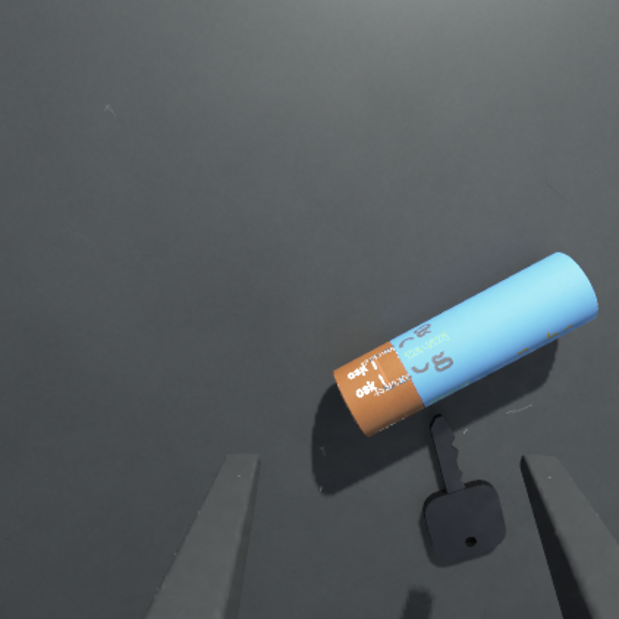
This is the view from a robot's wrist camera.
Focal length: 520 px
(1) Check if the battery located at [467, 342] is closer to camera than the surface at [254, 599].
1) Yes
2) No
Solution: 1
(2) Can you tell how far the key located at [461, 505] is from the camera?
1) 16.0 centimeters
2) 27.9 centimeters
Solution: 1
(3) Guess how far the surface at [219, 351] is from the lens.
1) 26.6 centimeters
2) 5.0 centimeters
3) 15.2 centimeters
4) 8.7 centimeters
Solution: 3
